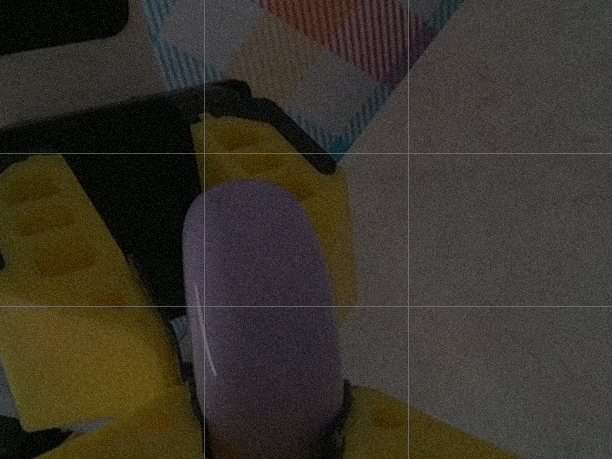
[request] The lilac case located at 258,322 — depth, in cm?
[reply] Roughly 7.5 cm.
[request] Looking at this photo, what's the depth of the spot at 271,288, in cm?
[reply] About 7.6 cm from the camera.
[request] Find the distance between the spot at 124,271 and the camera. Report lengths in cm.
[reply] It's about 10.5 cm away.
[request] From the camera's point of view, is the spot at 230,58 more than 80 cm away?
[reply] Nope
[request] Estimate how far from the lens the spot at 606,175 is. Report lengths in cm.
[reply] Depth: 40.7 cm.
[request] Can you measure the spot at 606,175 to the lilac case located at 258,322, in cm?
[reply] About 39.6 cm, straight-line.
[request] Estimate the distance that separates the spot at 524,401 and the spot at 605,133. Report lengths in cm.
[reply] They're about 19.3 cm apart.
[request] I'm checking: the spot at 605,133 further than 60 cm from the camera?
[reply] Nope
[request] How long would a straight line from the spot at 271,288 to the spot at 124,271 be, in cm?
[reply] Estimated: 4.0 cm.
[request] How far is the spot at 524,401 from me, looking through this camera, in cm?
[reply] Maybe 39.5 cm.
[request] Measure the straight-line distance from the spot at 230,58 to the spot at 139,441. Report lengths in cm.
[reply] Approximately 63.8 cm.
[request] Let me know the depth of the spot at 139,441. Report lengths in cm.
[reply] That's 7.3 cm.
